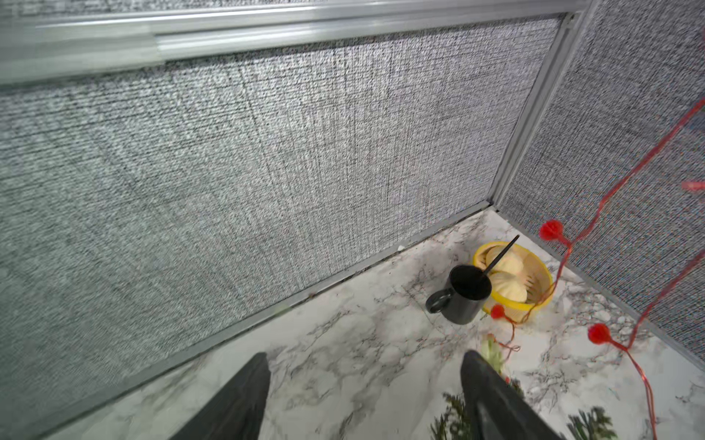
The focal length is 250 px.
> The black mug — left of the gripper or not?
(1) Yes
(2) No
2
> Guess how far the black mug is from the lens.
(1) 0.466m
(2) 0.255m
1
